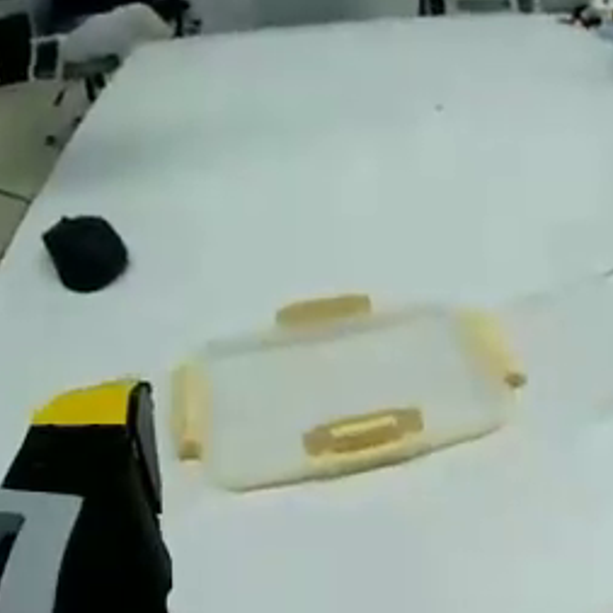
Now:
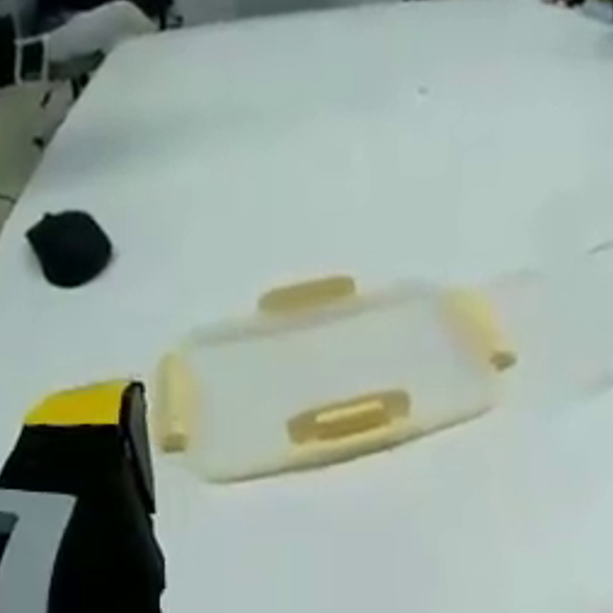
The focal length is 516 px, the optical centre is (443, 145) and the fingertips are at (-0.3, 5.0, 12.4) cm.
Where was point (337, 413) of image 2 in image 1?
[352, 427]
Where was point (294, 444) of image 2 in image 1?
[309, 456]
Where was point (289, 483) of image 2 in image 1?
[302, 493]
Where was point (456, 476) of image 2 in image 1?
[466, 491]
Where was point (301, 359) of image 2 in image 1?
[317, 373]
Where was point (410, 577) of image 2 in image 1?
[418, 587]
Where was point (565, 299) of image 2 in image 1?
[577, 322]
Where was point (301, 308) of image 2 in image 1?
[317, 323]
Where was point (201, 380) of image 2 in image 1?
[217, 390]
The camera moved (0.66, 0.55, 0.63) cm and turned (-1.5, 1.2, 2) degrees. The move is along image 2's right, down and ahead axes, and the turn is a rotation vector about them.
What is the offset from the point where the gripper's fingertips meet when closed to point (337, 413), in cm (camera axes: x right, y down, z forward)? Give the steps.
In image 1: (352, 427)
Lens distortion: too large to triangulate
Estimated depth ~ 21.1 cm
Right of the camera ~ -4.9 cm
Down from the camera ~ 12.3 cm
From the fingertips = (right, down, depth) - fingertips = (-4.9, 12.3, 21.1) - (-0.3, 5.0, 12.4) = (-4.6, 7.3, 8.7) cm
Would closing now pinch that exact spot? no
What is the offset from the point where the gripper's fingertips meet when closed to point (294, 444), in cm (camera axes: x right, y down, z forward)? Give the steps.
In image 1: (309, 456)
Lens distortion: too large to triangulate
Estimated depth ~ 20.9 cm
Right of the camera ~ -7.1 cm
Down from the camera ~ 14.3 cm
From the fingertips = (right, down, depth) - fingertips = (-7.1, 14.3, 20.9) - (-0.3, 5.0, 12.4) = (-6.8, 9.3, 8.5) cm
Would closing now pinch that exact spot? no
